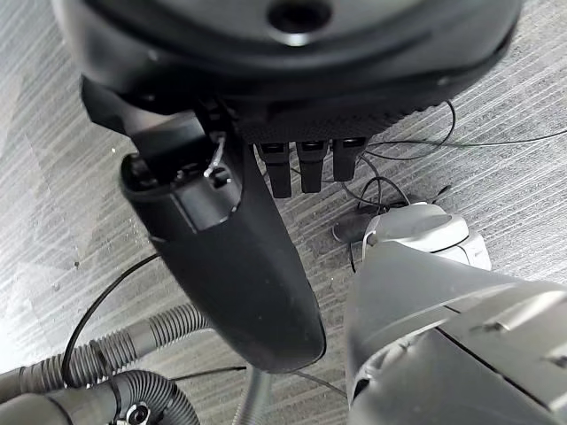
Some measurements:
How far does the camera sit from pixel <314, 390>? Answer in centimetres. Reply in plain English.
Depth: 65.9cm.

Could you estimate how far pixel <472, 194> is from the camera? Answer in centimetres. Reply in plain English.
Approximately 53.9cm.

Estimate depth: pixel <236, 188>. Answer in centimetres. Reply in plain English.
It's roughly 6.4cm from the lens.

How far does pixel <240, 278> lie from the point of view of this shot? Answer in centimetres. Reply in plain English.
It's 7.2cm away.

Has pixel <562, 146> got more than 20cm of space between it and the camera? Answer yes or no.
Yes

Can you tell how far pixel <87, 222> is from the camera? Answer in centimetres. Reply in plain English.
Close to 82.0cm.

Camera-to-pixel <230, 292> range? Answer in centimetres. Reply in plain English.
7.4cm, roughly.

